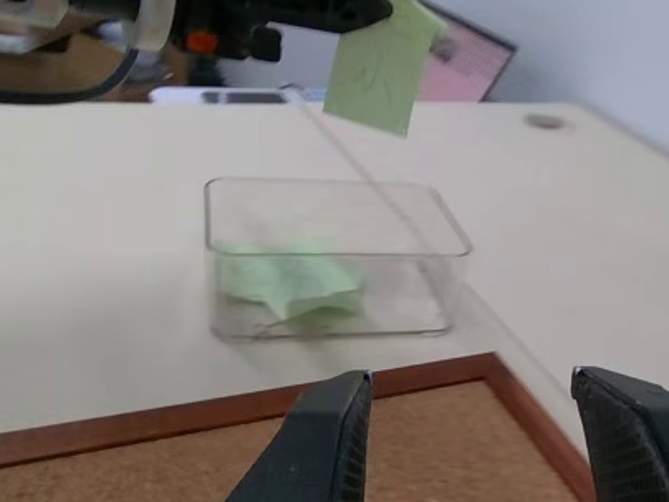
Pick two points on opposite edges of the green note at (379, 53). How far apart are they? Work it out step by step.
Real size ≈ 4.1 cm
Edges: (339, 39), (422, 68)
Size in the image = √((422 - 339)² + (68 - 39)²) = 88 px
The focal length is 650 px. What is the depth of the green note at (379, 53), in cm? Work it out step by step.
Depth = focal length · real size / size in the image = 650 · 4.1 / 88 = 30.3 cm
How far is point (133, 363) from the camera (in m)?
0.34
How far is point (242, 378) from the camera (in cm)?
34.2
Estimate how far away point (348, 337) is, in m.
0.38
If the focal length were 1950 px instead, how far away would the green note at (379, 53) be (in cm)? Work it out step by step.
Depth = focal length · real size / size in the image = 1950 · 4.1 / 88 = 90.9 cm
